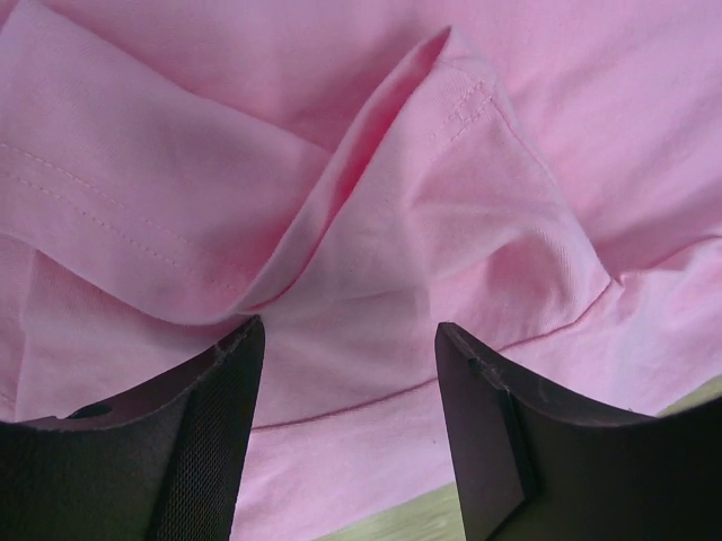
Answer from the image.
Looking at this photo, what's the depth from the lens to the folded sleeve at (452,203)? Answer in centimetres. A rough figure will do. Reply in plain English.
The folded sleeve at (452,203) has a depth from the camera of 15cm.
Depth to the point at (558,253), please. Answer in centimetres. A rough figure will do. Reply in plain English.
In camera coordinates, the point at (558,253) has a depth of 16cm.
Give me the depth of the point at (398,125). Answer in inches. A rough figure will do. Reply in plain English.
The camera sees the point at (398,125) at a depth of 5in.
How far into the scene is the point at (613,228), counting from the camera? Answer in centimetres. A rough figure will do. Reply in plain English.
Looking through the camera, the point at (613,228) is about 19cm away.
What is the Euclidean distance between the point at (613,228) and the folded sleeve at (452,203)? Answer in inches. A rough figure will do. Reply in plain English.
The straight-line distance between the point at (613,228) and the folded sleeve at (452,203) is 3in.
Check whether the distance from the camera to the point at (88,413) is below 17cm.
yes
